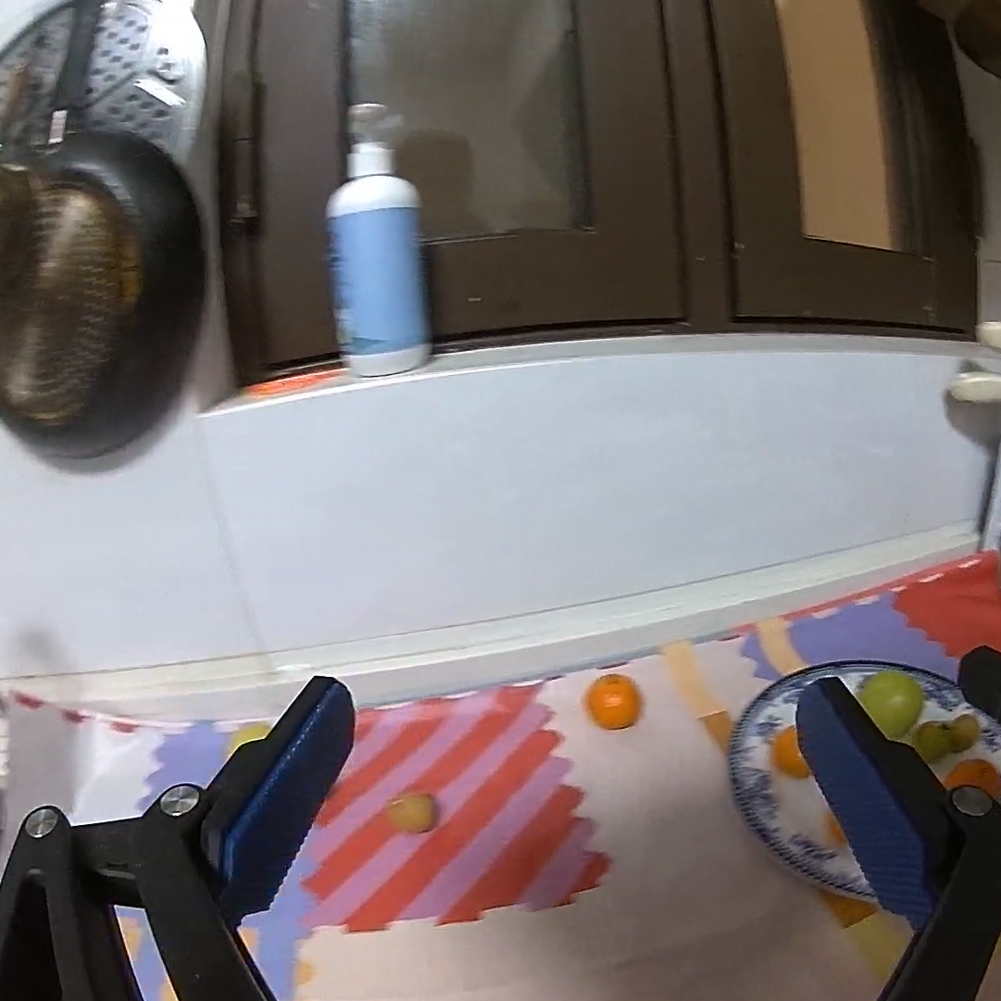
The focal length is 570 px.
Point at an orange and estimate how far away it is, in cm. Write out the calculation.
Pixel: (615, 703)
Edges: (584, 702), (642, 702)
Size in pixels = 642 - 584 = 58 px
Physical size ≈ 4.0 cm
Distance = focal length · physical size / size in pixels = 570 · 4.0 / 58 = 39.3 cm
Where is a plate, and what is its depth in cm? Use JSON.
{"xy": [784, 811], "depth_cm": 29.2}
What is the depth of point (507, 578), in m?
0.41
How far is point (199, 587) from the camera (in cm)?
35.1
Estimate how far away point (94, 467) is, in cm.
29.7
